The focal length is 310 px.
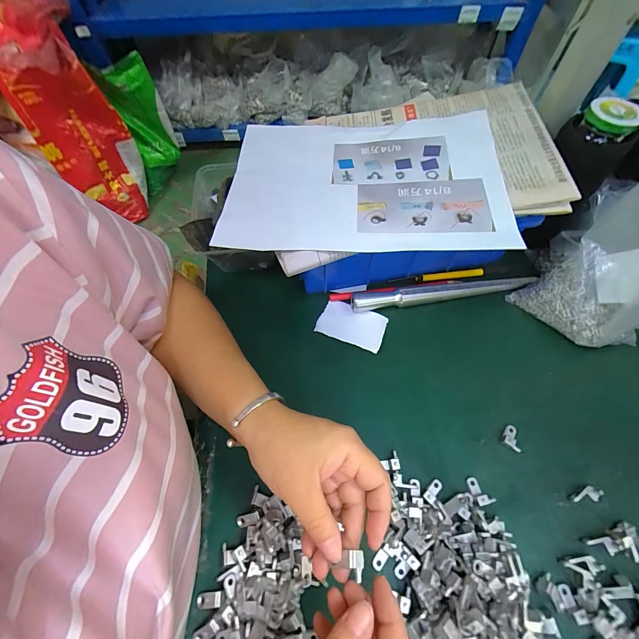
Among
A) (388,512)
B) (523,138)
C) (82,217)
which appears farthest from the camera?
(523,138)

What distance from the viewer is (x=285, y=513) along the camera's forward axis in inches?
10.89

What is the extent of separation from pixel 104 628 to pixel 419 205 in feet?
1.295

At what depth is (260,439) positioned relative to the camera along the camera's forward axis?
226 mm

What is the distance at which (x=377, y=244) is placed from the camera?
1.006ft

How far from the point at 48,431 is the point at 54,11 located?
2138 mm

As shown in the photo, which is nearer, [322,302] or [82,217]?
[82,217]

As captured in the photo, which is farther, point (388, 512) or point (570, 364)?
point (570, 364)

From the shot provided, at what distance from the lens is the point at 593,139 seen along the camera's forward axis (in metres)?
0.321

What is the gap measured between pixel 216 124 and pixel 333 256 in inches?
101.91

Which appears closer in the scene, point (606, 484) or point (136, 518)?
point (136, 518)

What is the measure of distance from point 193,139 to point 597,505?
9.138 ft

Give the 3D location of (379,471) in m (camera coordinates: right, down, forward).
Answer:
(0.043, 0.108, 0.222)

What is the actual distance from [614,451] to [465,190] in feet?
1.001

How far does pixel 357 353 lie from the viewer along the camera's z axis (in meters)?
0.369

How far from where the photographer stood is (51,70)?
127.9 cm

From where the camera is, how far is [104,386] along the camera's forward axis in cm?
18.5

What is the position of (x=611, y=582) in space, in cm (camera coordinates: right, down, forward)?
(24.4, 22.0, 26.2)

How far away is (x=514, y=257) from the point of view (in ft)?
1.415

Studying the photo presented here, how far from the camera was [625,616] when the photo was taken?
246 mm

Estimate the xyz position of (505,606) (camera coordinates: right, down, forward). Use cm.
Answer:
(13.7, 21.2, 23.2)

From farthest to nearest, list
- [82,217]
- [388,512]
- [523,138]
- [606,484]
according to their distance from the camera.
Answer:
[523,138] → [606,484] → [388,512] → [82,217]

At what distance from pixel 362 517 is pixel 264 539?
0.091m
